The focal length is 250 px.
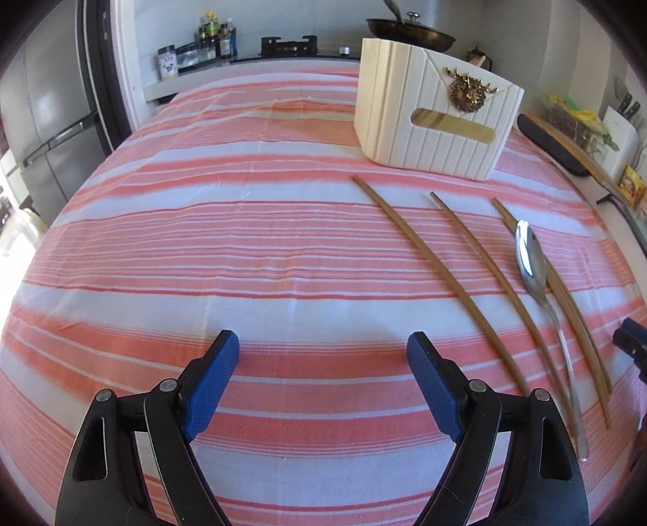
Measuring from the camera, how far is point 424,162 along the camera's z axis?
21.7 centimetres

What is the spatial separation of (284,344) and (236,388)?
0.106 ft

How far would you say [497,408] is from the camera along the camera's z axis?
5.5cm

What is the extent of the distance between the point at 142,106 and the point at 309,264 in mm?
749

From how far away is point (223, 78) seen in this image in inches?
18.00

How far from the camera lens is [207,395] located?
0.07m

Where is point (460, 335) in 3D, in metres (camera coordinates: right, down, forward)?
(0.079, 0.038, 0.122)

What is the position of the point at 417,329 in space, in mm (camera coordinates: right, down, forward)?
(52, 33, 125)

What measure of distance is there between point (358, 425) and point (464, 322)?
8.4 centimetres

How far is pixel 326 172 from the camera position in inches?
8.23

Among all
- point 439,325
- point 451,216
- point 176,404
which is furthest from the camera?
point 451,216

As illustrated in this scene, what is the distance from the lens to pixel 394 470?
8.1cm

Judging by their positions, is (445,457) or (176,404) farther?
(445,457)

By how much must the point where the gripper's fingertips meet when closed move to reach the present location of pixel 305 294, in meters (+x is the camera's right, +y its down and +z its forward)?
(-0.009, -0.020, 0.005)

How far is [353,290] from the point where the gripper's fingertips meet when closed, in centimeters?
3.0

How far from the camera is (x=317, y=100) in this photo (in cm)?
34.5

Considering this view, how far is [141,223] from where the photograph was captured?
0.17 m

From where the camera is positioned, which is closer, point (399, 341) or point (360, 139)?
point (399, 341)

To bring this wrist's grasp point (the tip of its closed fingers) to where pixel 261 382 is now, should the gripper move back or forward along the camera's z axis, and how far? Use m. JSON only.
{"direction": "back", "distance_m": 0.025}

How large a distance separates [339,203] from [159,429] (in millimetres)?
175

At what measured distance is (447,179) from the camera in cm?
21.8

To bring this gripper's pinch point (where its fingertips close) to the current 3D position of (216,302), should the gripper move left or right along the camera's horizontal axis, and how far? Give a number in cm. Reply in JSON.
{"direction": "left", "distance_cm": 5.8}

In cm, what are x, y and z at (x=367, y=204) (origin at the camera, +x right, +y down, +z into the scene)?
(3.6, -4.9, 18.5)

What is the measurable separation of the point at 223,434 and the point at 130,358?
69 mm

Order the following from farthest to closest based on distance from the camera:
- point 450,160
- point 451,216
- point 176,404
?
point 450,160, point 451,216, point 176,404

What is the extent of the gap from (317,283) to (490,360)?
0.11 metres

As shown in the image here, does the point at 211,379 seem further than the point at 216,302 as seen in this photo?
No
